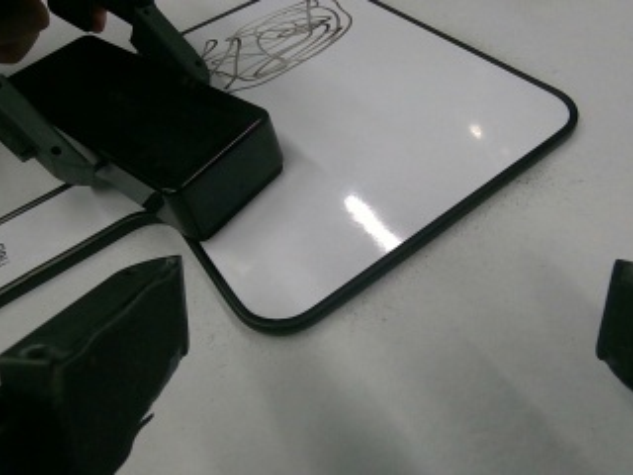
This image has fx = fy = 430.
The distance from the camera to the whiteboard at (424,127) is 17.9 cm.
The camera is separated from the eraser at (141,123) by 16.3 cm.
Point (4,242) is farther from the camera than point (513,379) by 6.2 cm.
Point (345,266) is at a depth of 14.6 cm.
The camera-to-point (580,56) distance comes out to 19.6 cm.
